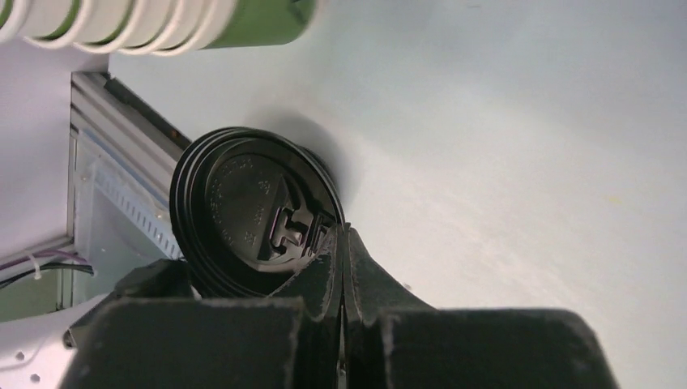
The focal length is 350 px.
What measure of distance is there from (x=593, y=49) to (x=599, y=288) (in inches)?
5.61

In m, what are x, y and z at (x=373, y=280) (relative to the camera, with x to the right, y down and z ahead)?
(0.007, 0.022, 0.090)

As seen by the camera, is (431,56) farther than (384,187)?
No

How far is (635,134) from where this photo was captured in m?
0.186

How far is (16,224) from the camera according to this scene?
1.579 ft

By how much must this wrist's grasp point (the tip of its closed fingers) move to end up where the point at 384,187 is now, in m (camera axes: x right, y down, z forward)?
(0.030, -0.022, 0.117)

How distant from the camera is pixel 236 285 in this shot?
0.176 m

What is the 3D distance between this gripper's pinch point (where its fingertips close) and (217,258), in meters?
0.072

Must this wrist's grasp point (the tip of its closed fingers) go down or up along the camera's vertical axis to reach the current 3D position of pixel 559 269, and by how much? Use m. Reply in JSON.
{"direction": "down", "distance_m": 0.031}

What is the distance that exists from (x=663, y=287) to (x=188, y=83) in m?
0.395

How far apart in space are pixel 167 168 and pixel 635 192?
0.410m

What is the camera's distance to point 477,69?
0.700 feet

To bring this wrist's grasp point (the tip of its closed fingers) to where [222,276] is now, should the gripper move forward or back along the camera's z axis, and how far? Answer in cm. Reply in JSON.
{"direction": "forward", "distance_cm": 2.7}

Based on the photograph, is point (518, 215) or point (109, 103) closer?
point (518, 215)

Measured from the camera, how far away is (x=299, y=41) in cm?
26.5

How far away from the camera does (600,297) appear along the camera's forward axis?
21.7cm

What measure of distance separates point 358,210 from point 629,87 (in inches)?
7.31

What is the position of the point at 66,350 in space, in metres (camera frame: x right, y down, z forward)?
(-0.191, 0.106, 0.235)

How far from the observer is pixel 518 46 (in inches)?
7.87

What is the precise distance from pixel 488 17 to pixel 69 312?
1.142ft

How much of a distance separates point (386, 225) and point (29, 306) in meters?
0.720

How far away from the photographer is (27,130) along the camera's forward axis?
0.419 m

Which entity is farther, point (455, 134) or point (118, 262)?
point (118, 262)

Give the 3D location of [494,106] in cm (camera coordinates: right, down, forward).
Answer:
(9.1, -5.4, 21.5)

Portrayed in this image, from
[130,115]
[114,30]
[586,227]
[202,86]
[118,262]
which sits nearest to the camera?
[114,30]

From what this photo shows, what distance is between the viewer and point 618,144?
0.191 meters

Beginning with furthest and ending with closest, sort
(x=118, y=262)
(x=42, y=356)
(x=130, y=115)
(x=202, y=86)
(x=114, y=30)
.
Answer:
(x=118, y=262)
(x=130, y=115)
(x=202, y=86)
(x=42, y=356)
(x=114, y=30)
